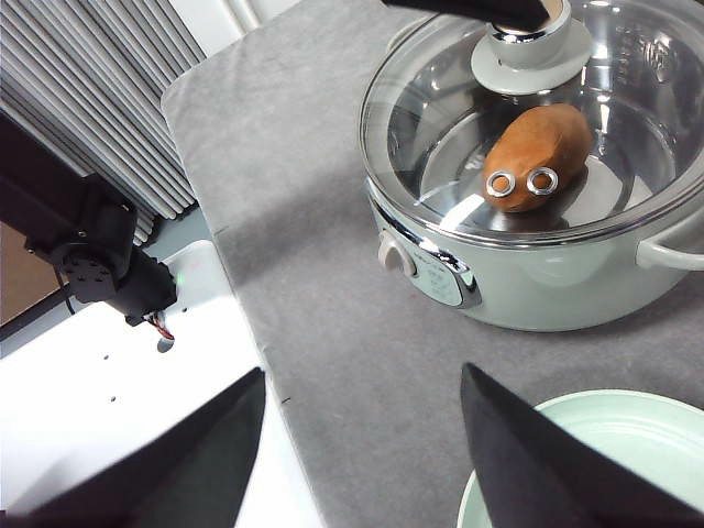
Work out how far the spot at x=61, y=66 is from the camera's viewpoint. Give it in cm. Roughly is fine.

130 centimeters

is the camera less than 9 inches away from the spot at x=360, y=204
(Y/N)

N

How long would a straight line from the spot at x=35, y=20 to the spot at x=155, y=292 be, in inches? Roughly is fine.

43 inches

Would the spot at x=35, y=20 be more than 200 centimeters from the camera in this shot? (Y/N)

N

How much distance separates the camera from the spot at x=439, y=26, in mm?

396 millimeters

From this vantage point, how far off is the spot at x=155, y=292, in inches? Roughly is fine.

20 inches

